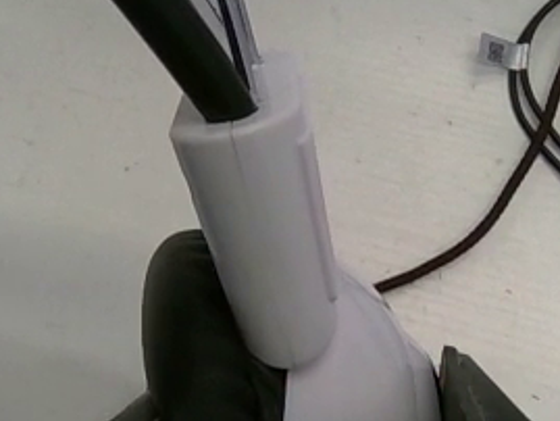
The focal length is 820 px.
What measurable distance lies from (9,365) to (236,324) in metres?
0.212

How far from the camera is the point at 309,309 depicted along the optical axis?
0.112m

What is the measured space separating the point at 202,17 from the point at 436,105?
0.745ft

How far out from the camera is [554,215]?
11.82 inches

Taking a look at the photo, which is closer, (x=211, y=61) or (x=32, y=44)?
(x=211, y=61)

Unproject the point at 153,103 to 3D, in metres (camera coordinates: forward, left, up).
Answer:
(0.325, 0.048, 0.040)

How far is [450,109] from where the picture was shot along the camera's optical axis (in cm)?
31.4

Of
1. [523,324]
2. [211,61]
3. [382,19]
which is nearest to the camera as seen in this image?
[211,61]

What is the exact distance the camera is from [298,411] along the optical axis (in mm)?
113

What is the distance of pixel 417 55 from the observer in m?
0.321

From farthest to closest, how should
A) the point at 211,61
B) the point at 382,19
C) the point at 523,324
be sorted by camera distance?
1. the point at 382,19
2. the point at 523,324
3. the point at 211,61

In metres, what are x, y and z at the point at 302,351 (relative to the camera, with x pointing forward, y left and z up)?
(0.114, -0.003, -0.020)

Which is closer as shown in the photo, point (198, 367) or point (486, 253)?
point (198, 367)

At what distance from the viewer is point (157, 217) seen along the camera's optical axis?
313 mm

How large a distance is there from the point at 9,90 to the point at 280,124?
10.01 inches

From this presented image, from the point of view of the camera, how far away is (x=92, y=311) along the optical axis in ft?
1.005

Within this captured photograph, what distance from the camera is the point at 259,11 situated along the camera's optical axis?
0.331 meters

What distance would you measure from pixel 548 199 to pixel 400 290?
67 millimetres

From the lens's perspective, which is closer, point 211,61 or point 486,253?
point 211,61

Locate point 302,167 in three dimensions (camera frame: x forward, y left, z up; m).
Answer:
(0.104, -0.003, 0.005)

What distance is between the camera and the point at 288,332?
0.112 meters

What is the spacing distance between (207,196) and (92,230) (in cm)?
21.8

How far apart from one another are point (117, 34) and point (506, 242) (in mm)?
171
